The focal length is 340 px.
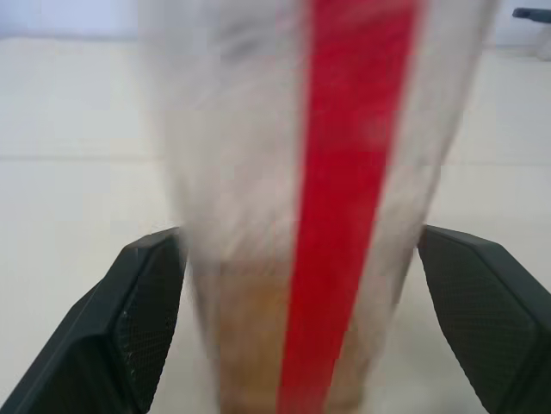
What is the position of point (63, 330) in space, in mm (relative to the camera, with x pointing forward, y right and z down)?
(58, -37, 22)

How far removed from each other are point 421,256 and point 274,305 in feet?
0.143

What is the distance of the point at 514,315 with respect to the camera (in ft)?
0.203

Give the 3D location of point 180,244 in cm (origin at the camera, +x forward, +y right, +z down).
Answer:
(8.2, -2.3, 0.9)

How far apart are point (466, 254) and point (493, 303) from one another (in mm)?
12

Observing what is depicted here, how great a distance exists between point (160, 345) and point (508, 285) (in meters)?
0.072

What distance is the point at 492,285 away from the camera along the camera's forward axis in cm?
6.7

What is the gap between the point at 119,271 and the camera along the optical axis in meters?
0.069

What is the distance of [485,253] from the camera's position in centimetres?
7.2

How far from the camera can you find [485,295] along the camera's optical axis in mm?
69

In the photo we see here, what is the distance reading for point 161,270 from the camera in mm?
77

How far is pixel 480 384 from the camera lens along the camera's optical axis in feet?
0.222

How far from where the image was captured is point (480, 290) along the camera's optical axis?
7.0 centimetres

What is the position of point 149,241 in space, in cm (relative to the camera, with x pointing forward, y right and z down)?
(7.9, -3.0, 0.8)

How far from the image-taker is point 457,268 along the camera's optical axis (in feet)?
0.256

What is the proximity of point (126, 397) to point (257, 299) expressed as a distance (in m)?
0.030

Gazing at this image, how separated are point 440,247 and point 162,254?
0.218 ft
